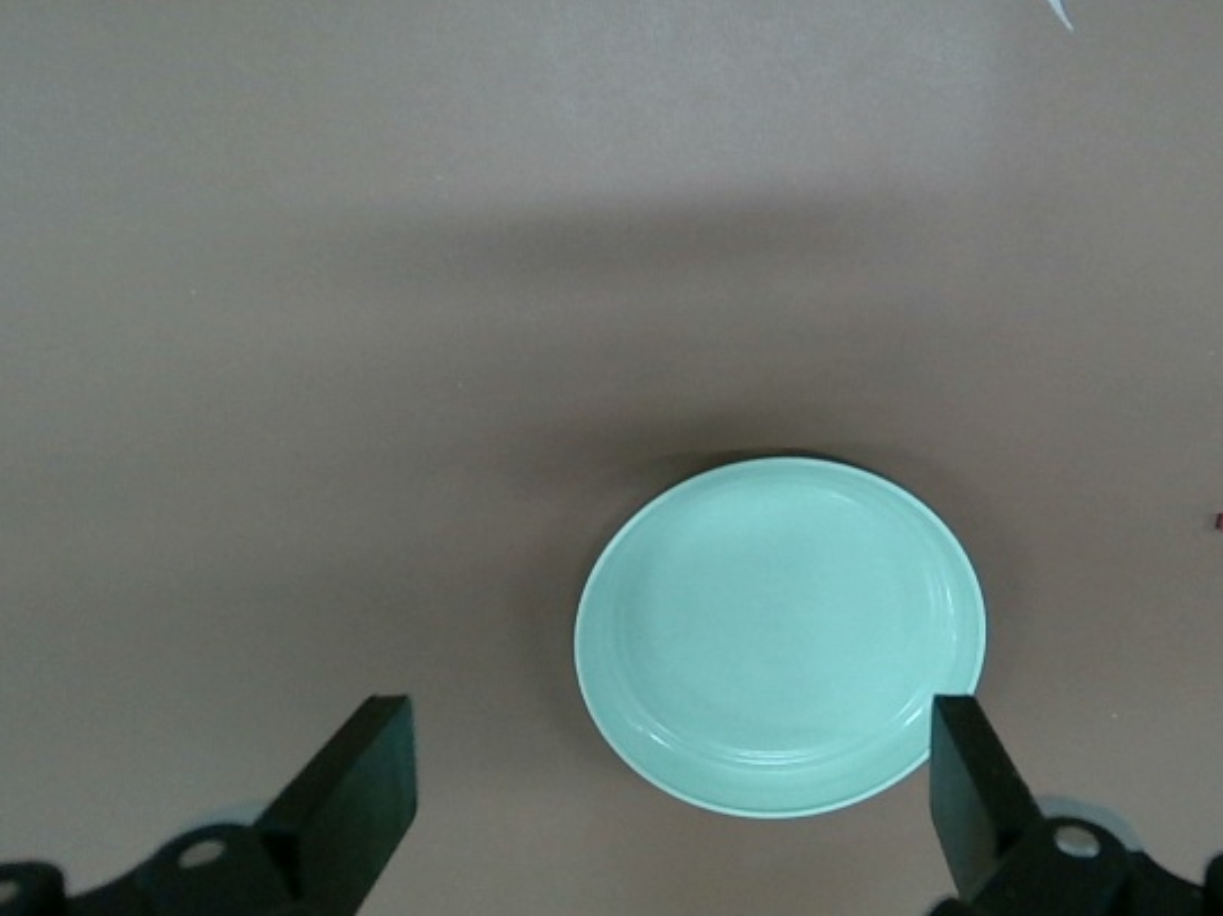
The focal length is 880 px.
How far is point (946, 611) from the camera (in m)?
0.430
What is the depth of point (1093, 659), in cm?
45.6
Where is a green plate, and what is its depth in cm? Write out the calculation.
Position in the image: (781, 611)
Endpoints: (669, 791), (885, 481)
Size in the image = sqrt((885 - 669)**2 + (791 - 481)**2) = 378 px
Real size ~ 19.1 cm
Depth = focal length * real size / size in the image = 880 * 19.1 / 378 = 44.5 cm
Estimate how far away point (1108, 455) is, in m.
0.425
